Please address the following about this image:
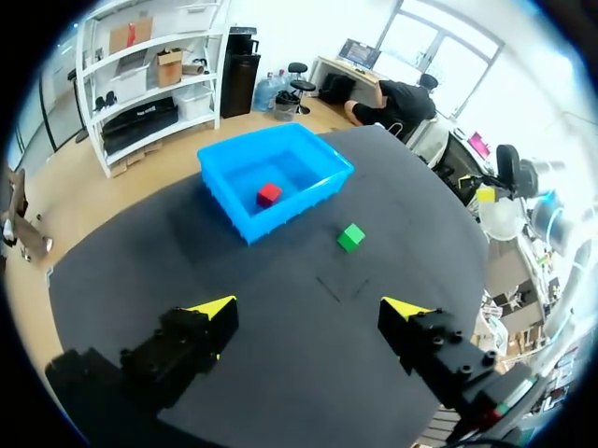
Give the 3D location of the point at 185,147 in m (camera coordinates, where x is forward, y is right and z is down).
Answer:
(1.302, -1.017, -0.668)

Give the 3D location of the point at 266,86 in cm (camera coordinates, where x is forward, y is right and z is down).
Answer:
(164.2, -43.4, -149.6)

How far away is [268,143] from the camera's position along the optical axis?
36.2 cm

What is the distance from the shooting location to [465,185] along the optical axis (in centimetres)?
33.3

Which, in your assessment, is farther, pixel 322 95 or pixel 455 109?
pixel 322 95

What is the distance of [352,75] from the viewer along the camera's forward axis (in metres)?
1.818

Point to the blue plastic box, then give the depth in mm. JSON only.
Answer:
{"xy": [245, 176], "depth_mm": 346}

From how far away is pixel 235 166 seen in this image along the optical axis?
344 millimetres

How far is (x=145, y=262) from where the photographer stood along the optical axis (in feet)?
0.704

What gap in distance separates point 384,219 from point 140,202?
49.1cm

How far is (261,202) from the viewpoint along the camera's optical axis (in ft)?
1.036

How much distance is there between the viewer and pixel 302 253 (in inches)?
11.91

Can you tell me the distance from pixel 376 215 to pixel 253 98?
6.958 ft

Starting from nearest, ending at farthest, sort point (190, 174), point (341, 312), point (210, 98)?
point (341, 312), point (190, 174), point (210, 98)

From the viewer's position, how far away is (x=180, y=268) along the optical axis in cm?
23.2

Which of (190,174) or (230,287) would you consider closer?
(230,287)

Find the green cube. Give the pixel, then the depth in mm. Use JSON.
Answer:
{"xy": [350, 236], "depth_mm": 311}

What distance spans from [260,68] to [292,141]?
6.386ft

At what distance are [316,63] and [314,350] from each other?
294.9cm

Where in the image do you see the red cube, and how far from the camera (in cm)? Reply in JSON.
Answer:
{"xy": [269, 195], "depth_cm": 30.5}
